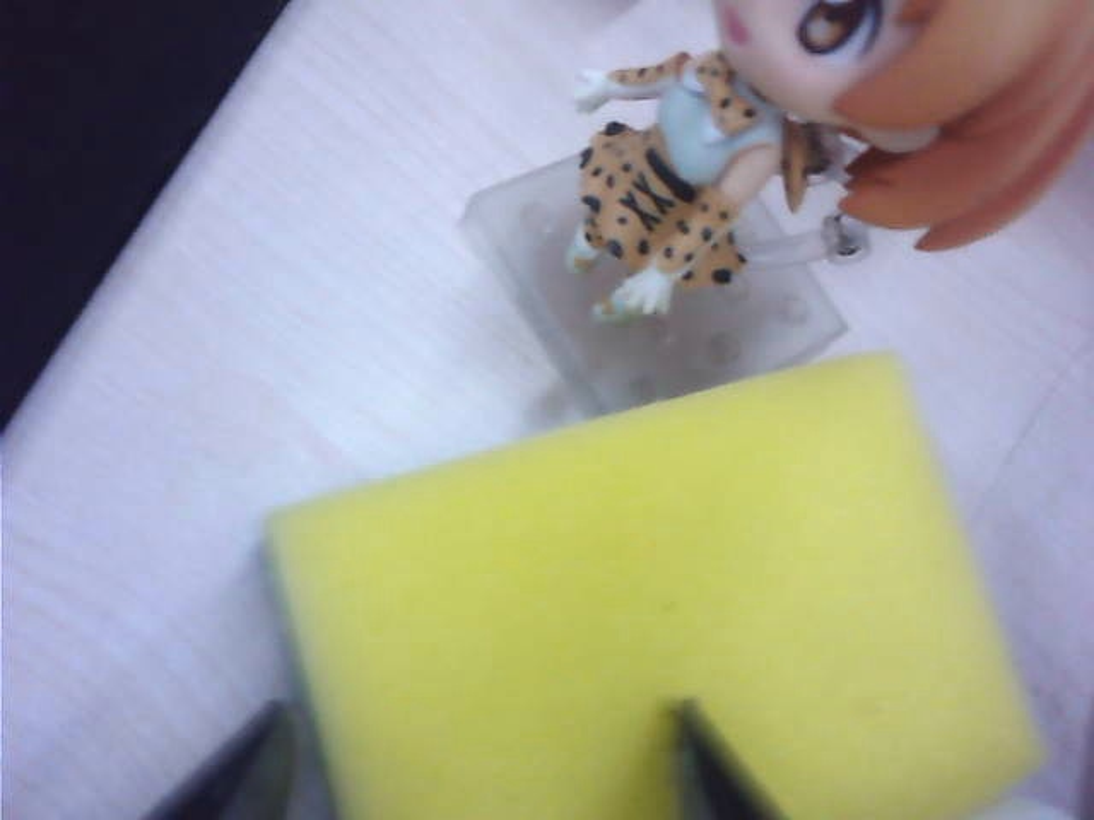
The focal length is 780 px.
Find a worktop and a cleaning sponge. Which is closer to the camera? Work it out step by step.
Worktop: at (258, 342), depth ≈ 13.7 cm
Cleaning sponge: at (667, 598), depth ≈ 10.6 cm
Compare the depths: 10.6 < 13.7
Closer to the camera: cleaning sponge
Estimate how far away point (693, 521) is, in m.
0.110
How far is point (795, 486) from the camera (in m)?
0.116
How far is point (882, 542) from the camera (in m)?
0.118
